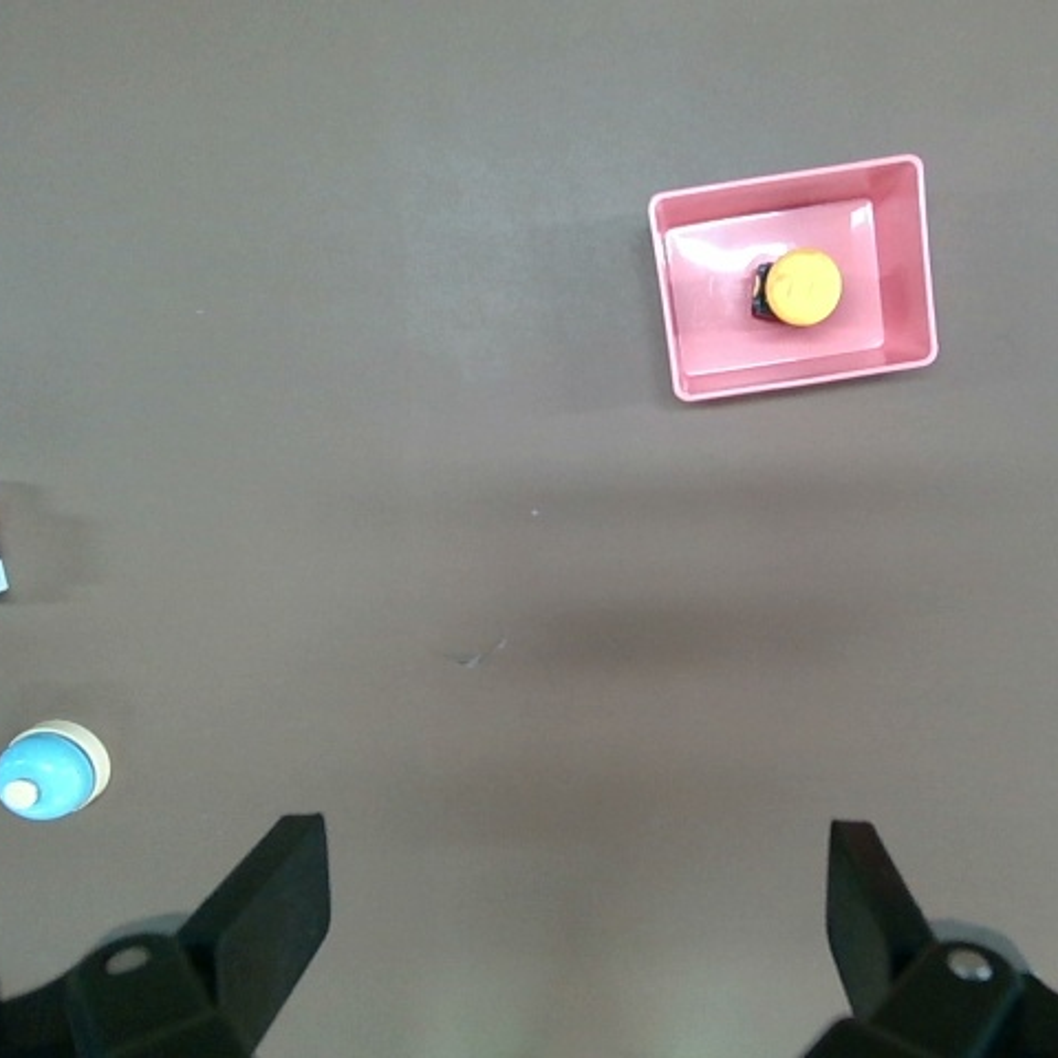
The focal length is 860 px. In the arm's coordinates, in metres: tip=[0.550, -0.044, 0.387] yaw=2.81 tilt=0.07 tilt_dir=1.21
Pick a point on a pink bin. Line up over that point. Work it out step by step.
Pink bin: at (860, 210)
Going straight down, the gripper lands at: (620, 511)
Offset right in the picture ≈ 0.147 m
Offset up in the picture ≈ 0.182 m
Picture right, in the arm's axes = (cos(yaw), sin(yaw)) = (cos(2.81), sin(2.81)) = (-0.946, 0.326)
Picture up, in the arm's axes = (-sin(yaw), cos(yaw)) = (-0.326, -0.946)
Move = offset right * picture right + offset up * picture up = 0.147 * (-0.946, 0.326) + 0.182 * (-0.326, -0.946) = (-0.198, -0.124) m
New position = tip + move = (0.550, -0.044) + (-0.198, -0.124) = (0.352, -0.168) m
Distance to move = sqrt((-0.198)^2 + (-0.124)^2) = 0.234 m
Already lined up (within 0.02 m)? 0.234 >= 0.02, so no
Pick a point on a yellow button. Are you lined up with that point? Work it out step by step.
Yellow button: at (801, 285)
Going straight down, the gripper lands at: (620, 511)
Offset right in the picture ≈ 0.098 m
Offset up in the picture ≈ 0.131 m
Picture right, in the arm's axes = (cos(yaw), sin(yaw)) = (cos(2.81), sin(2.81)) = (-0.946, 0.326)
Picture up, in the arm's axes = (-sin(yaw), cos(yaw)) = (-0.326, -0.946)
Move = offset right * picture right + offset up * picture up = 0.098 * (-0.946, 0.326) + 0.131 * (-0.326, -0.946) = (-0.135, -0.092) m
New position = tip + move = (0.550, -0.044) + (-0.135, -0.092) = (0.415, -0.136) m
Distance to move = sqrt((-0.135)^2 + (-0.092)^2) = 0.163 m
Lined up (within 0.02 m)? 0.163 >= 0.02, so no
